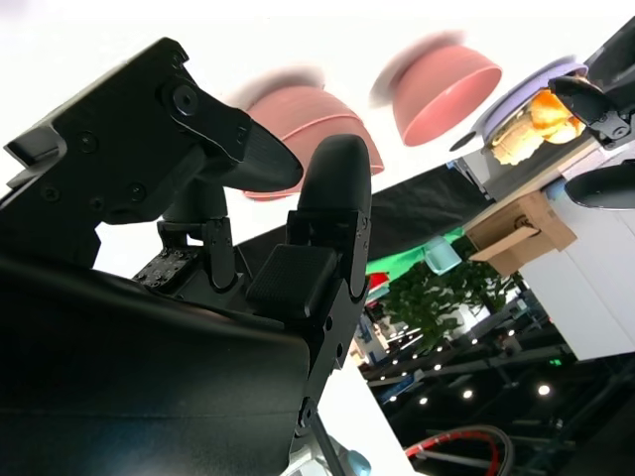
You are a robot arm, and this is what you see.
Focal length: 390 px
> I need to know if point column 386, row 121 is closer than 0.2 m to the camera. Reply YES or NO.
NO
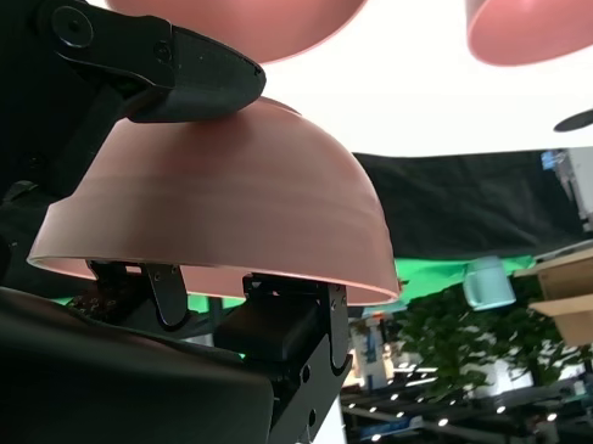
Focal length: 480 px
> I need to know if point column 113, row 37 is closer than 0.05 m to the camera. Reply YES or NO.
NO
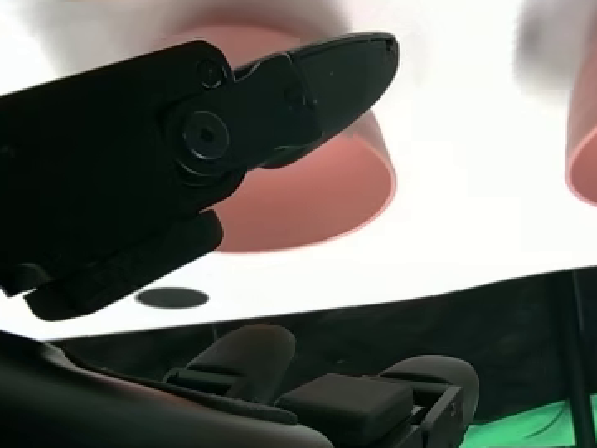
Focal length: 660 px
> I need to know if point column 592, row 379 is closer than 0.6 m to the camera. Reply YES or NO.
NO
